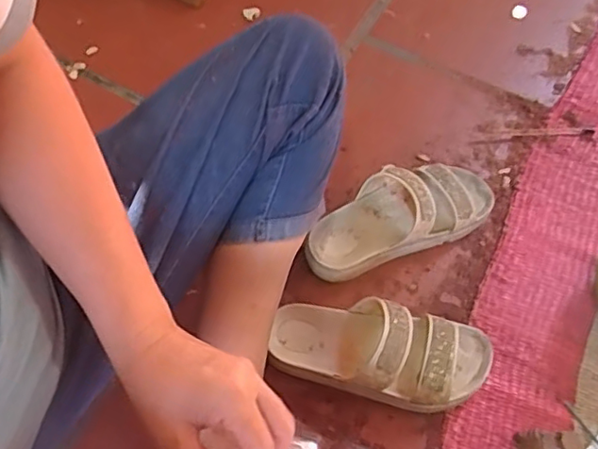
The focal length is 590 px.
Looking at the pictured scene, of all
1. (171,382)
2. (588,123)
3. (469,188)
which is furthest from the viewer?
(588,123)

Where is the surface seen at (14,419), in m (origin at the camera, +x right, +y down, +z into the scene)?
(-0.166, 0.114, 0.344)

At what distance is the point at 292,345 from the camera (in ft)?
1.956

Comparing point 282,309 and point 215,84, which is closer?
point 215,84

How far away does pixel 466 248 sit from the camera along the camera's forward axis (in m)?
0.690

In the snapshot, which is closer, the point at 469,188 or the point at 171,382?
the point at 171,382

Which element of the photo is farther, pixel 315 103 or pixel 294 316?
pixel 294 316

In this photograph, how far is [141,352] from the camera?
377 millimetres

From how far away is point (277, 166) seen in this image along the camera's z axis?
508mm

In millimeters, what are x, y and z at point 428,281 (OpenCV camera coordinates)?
(147, 65, 666)

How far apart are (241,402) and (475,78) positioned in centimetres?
62.3

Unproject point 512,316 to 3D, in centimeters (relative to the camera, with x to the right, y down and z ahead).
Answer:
(23.2, 10.0, 64.0)

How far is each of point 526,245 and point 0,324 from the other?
0.558 metres

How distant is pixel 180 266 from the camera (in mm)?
488

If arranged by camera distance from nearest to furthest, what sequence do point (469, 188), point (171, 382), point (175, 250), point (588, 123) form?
point (171, 382), point (175, 250), point (469, 188), point (588, 123)

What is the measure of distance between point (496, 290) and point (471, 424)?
5.95 inches

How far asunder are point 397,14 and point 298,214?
505 mm

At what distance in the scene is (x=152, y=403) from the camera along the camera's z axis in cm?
37.0

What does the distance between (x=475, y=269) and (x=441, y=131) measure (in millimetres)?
202

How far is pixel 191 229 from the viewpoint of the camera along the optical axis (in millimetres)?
476

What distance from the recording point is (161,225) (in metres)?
0.465

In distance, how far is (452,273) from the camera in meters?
0.673

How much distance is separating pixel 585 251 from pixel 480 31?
36.9 centimetres
